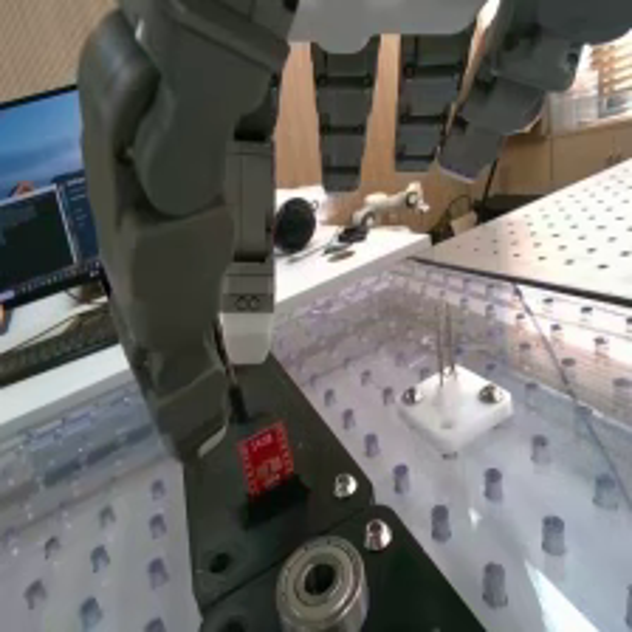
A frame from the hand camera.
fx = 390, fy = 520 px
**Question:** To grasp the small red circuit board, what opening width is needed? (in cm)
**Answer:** 2.0 cm

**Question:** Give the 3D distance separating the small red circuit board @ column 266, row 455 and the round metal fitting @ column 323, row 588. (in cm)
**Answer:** 5.4 cm

